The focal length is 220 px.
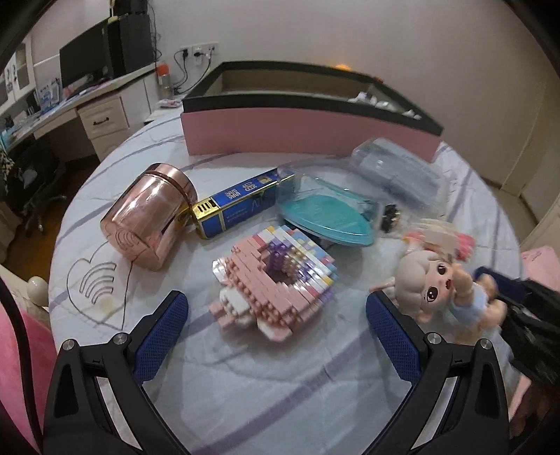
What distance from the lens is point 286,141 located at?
0.184 meters

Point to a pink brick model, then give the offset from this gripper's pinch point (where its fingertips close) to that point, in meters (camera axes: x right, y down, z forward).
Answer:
(277,277), offset (0.001, -0.014, -0.035)

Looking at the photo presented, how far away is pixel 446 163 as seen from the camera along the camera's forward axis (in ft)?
0.714

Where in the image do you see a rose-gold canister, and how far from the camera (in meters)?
[147, 214], 0.095 meters

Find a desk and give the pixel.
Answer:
(88, 102)

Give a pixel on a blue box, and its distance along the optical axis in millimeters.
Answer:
[238, 203], 128 millimeters

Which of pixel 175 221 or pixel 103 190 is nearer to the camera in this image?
pixel 175 221

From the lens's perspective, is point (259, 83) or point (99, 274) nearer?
point (99, 274)

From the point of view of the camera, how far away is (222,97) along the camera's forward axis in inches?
5.84

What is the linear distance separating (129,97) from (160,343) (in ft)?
3.654

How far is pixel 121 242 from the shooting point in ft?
0.311

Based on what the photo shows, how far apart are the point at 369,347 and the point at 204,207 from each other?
11.9 centimetres

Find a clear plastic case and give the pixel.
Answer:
[396,172]

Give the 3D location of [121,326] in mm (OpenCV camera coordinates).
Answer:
(-84, 53, 87)

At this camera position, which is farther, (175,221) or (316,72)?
(316,72)

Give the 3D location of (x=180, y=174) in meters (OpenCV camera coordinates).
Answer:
(-0.055, -0.033, 0.114)

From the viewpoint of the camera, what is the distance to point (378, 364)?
84 millimetres

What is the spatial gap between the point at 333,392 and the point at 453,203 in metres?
0.209

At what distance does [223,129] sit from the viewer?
17.0cm

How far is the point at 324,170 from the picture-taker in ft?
0.584

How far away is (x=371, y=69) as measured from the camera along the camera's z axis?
97.7cm

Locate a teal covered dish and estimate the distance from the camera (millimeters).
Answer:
(326, 214), 122 millimeters

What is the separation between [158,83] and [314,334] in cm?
140.8
